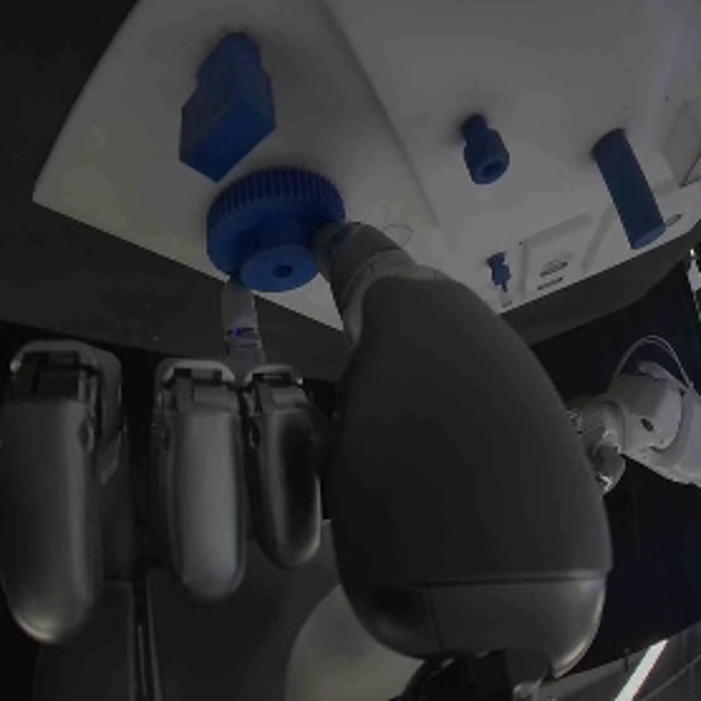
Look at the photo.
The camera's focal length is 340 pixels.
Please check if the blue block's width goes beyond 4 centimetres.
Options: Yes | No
No

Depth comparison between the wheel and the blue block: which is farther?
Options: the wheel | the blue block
the wheel

